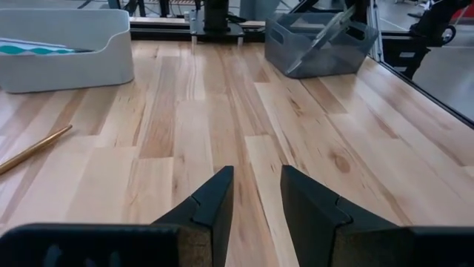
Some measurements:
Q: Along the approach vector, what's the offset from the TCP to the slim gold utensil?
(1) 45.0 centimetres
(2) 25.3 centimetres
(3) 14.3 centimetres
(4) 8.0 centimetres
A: (3) 14.3 centimetres
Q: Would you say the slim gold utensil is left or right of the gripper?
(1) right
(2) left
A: (2) left
